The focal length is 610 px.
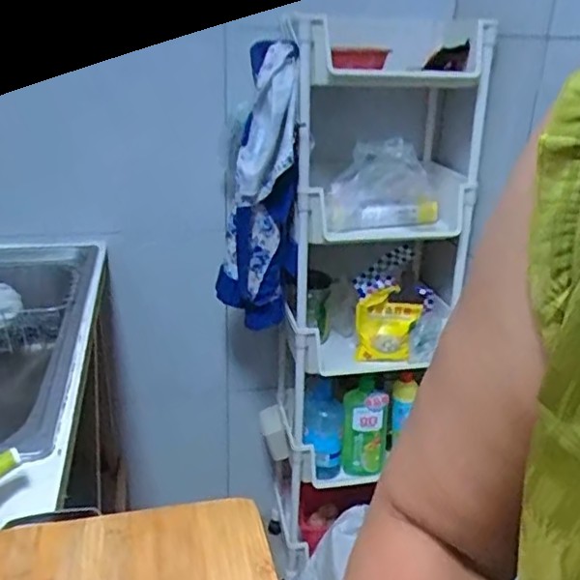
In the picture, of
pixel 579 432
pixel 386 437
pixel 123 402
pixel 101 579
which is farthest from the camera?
pixel 123 402

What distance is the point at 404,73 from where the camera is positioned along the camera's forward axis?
114.4 centimetres

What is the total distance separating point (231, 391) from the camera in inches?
58.02

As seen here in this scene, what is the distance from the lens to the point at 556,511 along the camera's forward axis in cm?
24.0

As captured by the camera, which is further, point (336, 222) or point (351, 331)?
point (351, 331)

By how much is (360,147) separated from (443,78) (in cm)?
22.7

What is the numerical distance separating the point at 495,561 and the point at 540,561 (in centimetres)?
8.1

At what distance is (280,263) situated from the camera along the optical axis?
1.112 metres

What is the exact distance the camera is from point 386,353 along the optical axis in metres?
1.251

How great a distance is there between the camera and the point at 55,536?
0.518 metres

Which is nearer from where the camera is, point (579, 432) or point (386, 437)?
point (579, 432)

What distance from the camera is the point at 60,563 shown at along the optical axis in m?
0.487

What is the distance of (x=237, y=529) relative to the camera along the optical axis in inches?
20.64

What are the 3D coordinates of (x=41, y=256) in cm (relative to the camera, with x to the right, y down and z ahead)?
(-48.4, -6.5, 119.4)

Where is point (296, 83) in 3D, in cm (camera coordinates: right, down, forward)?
(1.0, -33.4, 99.4)

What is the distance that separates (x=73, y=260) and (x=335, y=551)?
79.8 cm

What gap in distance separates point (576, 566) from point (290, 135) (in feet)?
2.858

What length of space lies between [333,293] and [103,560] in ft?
2.964

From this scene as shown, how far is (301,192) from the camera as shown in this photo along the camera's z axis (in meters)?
1.060

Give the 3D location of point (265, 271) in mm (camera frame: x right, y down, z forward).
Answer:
(-45, -34, 1114)

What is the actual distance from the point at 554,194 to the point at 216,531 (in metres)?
0.408

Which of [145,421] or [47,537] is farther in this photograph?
[145,421]

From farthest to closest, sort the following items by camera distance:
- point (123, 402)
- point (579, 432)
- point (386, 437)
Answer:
point (123, 402)
point (386, 437)
point (579, 432)
